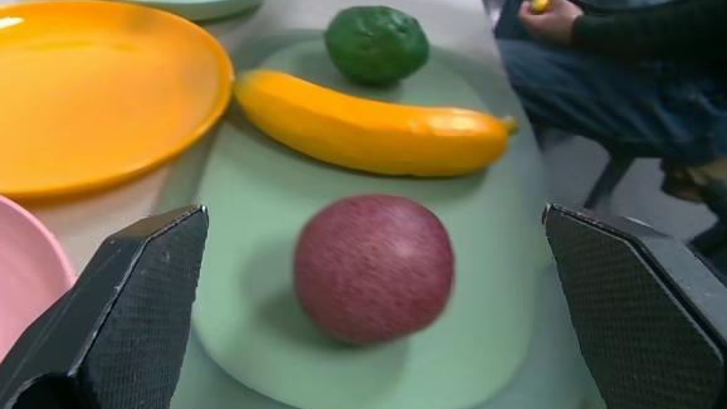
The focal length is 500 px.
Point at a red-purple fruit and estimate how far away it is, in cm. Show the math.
Pixel: (375, 258)
Endpoints: (294, 269), (453, 269)
Span in the image = 453 - 294 = 159 px
Physical span ~ 5.7 cm
Depth = focal length * physical span / span in the image = 500 * 5.7 / 159 = 17.9 cm
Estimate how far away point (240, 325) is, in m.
0.197
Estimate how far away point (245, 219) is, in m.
0.239
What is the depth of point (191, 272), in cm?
9.1
